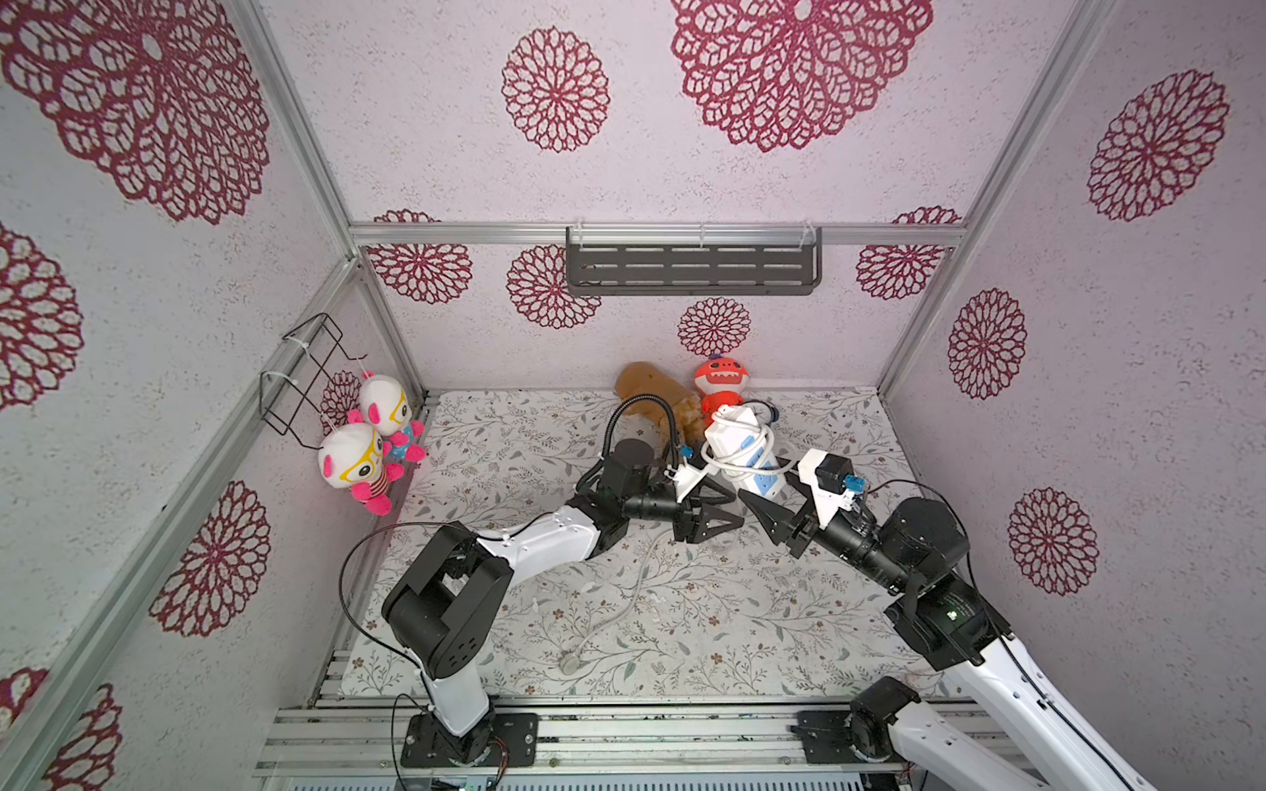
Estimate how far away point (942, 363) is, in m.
1.070
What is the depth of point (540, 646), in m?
0.853
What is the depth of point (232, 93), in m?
0.691
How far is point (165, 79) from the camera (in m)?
0.592
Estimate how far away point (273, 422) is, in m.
0.716
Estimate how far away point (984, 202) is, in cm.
89.4
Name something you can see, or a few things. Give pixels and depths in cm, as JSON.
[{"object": "white plush blue dotted shirt", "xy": [386, 409], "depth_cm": 94.4}, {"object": "white plush red striped shirt", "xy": [352, 457], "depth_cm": 86.4}, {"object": "aluminium base rail", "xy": [752, 743], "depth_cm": 76.7}, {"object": "black wire basket", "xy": [314, 346], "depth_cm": 82.0}]
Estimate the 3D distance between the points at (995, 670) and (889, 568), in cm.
12.1
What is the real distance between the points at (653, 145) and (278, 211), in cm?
62.0
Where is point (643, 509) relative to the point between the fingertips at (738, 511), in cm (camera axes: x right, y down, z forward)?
-14.8, -0.9, -3.9
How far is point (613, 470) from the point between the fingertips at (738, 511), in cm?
22.5
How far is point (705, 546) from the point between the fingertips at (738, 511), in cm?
23.0
